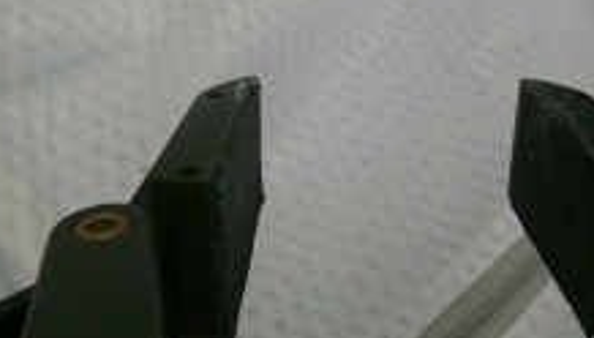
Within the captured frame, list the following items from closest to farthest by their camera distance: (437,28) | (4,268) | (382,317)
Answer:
1. (4,268)
2. (382,317)
3. (437,28)

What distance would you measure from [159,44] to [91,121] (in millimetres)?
31

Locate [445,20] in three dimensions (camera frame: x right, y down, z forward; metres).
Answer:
(0.056, -0.056, 0.216)

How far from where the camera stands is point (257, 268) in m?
0.164

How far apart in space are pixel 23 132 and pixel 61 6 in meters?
0.040

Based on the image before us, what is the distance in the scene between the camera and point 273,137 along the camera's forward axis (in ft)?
0.584

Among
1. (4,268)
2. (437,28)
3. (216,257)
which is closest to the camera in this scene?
(216,257)

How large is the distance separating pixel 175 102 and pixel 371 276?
76mm

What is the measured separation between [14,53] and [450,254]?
0.139 metres

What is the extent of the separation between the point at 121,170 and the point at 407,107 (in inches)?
3.70

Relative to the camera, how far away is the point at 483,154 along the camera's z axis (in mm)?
203

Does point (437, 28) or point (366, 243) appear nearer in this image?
point (366, 243)

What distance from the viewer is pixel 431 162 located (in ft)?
0.637

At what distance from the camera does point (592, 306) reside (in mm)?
78

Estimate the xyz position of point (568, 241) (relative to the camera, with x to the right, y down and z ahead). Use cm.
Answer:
(3.9, 1.0, 8.5)

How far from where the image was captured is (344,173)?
7.16 inches

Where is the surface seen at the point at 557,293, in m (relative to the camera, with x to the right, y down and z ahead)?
(0.086, 0.041, 0.195)

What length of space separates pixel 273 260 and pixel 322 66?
0.065 meters

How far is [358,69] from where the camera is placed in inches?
7.72

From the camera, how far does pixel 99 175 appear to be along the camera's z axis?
158mm

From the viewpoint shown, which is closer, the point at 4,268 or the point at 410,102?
the point at 4,268

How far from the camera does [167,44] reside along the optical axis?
0.579 ft

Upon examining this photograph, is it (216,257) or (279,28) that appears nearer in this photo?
(216,257)
